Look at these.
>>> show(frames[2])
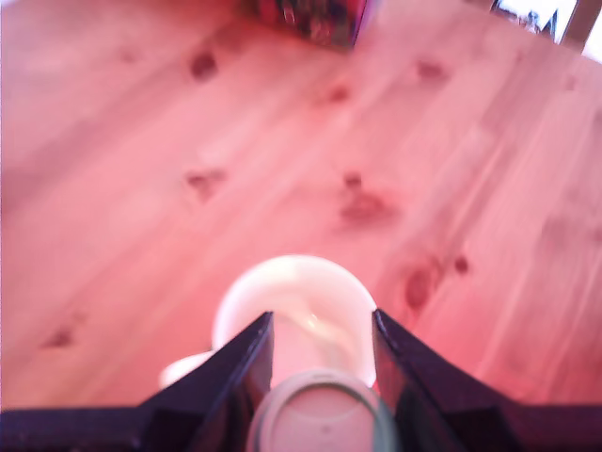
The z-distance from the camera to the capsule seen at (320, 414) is 0.091 m.
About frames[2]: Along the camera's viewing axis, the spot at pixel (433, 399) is 0.078 m out.
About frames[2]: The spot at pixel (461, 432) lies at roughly 0.065 m from the camera.
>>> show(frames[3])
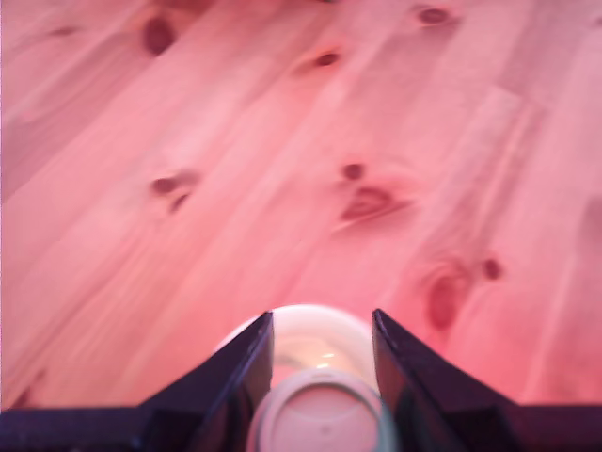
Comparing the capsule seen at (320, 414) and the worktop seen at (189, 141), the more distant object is the worktop.
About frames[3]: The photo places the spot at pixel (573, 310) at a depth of 0.259 m.
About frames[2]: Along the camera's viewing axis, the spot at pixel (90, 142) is 0.354 m out.
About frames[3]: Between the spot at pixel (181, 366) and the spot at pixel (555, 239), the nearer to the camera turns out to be the spot at pixel (181, 366).
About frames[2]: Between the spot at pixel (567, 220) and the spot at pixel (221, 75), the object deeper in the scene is the spot at pixel (221, 75).
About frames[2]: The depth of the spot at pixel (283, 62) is 0.431 m.
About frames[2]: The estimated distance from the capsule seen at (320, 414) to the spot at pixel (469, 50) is 0.481 m.
